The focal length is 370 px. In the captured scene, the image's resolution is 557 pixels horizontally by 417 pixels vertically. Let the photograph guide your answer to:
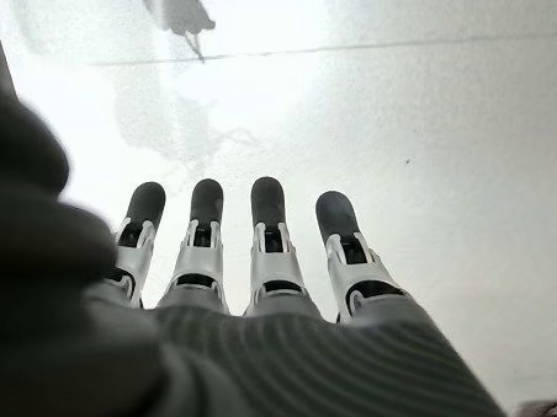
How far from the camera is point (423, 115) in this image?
602 mm

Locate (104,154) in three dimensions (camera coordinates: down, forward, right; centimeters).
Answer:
(-9.0, 56.5, -28.7)

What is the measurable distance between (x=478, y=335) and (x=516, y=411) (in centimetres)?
27.2

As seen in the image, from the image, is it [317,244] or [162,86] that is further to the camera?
[317,244]

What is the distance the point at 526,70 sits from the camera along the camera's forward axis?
588 mm

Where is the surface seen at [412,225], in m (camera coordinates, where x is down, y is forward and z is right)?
(0.028, 0.689, 0.223)

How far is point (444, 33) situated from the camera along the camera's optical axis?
1.808ft

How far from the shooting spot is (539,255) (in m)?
0.74

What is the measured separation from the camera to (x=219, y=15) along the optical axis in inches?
19.62

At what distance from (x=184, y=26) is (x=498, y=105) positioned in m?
0.47

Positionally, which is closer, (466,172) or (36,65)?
(36,65)

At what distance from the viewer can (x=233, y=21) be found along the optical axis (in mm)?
505

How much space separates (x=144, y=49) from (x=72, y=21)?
109 mm

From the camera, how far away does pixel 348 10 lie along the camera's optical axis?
52.1 cm

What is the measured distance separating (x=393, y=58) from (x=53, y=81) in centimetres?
50.3

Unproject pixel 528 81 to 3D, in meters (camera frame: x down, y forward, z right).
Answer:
(-0.183, 0.596, 0.351)

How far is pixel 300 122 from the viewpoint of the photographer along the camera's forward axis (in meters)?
0.58

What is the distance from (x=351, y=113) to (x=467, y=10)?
0.19 metres

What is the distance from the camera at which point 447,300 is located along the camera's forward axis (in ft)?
2.54

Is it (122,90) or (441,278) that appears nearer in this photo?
(122,90)

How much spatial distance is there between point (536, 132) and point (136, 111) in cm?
61.0
